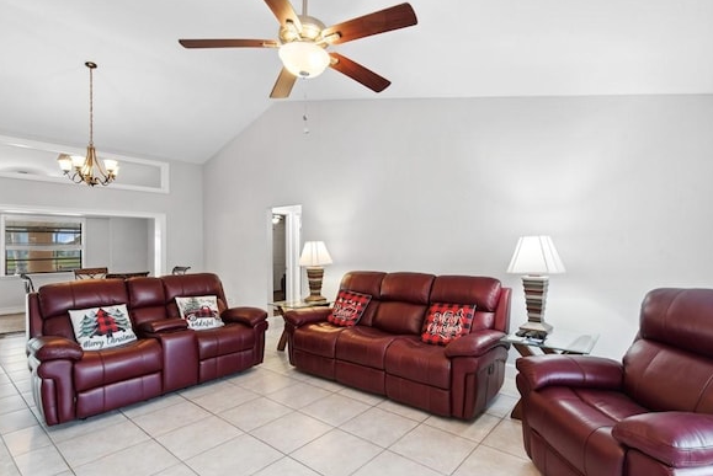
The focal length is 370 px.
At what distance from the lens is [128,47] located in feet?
13.1

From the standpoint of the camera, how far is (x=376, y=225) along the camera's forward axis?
4.50 meters

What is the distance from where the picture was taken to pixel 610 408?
1.93m

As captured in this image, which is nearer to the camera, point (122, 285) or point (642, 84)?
point (642, 84)

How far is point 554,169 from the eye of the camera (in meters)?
3.43

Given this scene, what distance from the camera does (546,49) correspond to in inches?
111

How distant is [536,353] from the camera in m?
2.90

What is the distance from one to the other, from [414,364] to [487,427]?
0.67 m

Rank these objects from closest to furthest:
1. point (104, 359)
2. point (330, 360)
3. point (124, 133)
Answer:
1. point (104, 359)
2. point (330, 360)
3. point (124, 133)

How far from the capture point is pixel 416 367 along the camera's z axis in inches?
113

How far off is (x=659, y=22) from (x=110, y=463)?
14.7ft

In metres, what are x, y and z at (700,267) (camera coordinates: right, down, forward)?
(2.79, 0.24, 2.93)

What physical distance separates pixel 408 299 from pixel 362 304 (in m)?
0.49

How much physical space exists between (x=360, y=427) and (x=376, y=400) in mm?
484

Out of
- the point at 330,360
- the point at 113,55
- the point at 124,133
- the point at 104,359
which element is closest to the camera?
the point at 104,359

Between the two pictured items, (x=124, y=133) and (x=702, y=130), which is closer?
(x=702, y=130)

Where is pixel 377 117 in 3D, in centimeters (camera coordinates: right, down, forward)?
(26, -148, 449)

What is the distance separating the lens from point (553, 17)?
245 centimetres

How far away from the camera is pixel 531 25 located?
2571 mm

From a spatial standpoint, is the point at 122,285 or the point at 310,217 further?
the point at 310,217

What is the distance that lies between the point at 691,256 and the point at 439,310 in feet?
6.85

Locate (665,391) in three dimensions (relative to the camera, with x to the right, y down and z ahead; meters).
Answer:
(1.67, 0.83, 1.95)

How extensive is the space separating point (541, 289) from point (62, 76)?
562 centimetres
